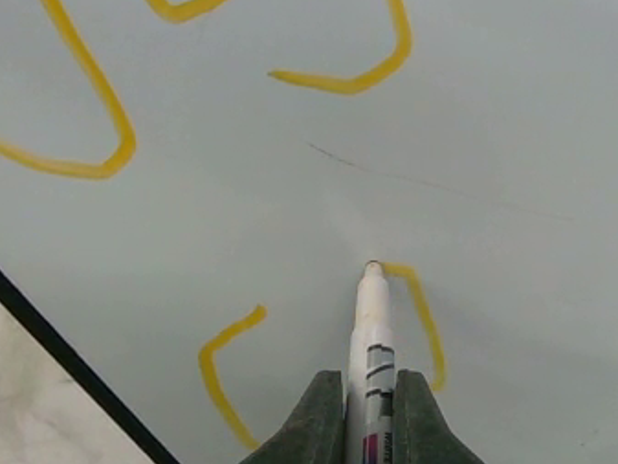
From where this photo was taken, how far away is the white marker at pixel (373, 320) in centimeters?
16.0 cm
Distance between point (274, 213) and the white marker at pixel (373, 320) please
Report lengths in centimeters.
4.0 cm
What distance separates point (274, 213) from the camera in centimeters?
18.2 cm
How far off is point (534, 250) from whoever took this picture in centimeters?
19.4 cm
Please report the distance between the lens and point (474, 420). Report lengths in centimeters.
22.6 cm
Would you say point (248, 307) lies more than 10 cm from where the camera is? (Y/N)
Y
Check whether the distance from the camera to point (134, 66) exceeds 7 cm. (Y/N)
Y
